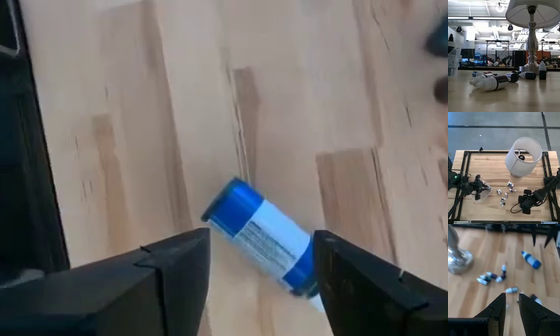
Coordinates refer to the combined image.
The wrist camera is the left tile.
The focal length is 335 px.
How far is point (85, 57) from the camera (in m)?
0.226
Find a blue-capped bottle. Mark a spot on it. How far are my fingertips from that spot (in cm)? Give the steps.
Where the fingertips would meet: at (267, 243), depth ≈ 10.9 cm
Blue-capped bottle: at (263, 241), depth ≈ 18.3 cm
Forward = object depth - fingertip depth = 18.3 - 10.9 = 7.4 cm
Right of the fingertips ≈ 0.5 cm
Down from the fingertips ≈ 1.2 cm
Straight-line distance = √(forward² + right² + down²) = √(7.4² + 0.5² + 1.2²) = 7.5 cm
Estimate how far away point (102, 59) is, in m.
0.225
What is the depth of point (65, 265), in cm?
23.4
